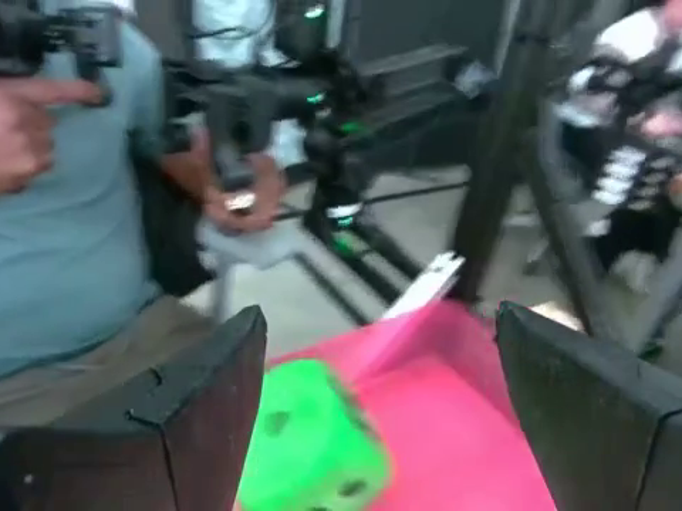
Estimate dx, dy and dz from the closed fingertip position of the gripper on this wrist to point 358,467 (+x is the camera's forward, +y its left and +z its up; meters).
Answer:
(0.160, 0.002, -0.105)

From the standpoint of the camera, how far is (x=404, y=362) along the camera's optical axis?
427 millimetres

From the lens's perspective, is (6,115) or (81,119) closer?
(6,115)

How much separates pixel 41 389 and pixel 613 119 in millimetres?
1514

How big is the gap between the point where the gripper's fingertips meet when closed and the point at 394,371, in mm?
327

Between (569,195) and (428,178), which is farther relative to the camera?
(428,178)

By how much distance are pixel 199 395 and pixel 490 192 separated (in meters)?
0.341

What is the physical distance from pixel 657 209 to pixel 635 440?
1530 mm

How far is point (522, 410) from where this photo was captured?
0.095 meters

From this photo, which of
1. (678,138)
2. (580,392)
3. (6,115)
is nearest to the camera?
(580,392)

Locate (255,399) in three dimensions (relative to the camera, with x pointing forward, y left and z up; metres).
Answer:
(0.097, 0.018, -0.030)

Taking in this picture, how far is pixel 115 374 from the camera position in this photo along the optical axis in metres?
0.578

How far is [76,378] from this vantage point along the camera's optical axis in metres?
0.563

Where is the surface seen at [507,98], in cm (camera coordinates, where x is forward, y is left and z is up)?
(33.0, -12.0, 11.2)

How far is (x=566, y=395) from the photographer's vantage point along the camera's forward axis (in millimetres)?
79

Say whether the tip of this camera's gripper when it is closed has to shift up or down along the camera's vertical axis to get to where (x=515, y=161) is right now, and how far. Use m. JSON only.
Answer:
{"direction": "up", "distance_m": 0.088}

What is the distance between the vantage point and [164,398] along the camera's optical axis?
6.5 centimetres

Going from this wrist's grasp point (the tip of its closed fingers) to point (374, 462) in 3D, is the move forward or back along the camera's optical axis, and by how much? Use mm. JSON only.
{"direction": "forward", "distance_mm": 167}

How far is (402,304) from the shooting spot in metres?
0.411

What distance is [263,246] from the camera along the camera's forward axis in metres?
0.693

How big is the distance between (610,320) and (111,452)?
34.2 centimetres

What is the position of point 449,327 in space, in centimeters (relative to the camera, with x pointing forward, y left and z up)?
(42.2, -9.9, -6.5)

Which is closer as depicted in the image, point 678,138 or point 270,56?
point 270,56

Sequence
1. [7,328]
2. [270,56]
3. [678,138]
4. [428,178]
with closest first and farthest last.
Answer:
[270,56]
[7,328]
[678,138]
[428,178]

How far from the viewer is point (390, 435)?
1.203 feet

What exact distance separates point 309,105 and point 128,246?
0.372 metres

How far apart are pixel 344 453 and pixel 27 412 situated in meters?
0.437
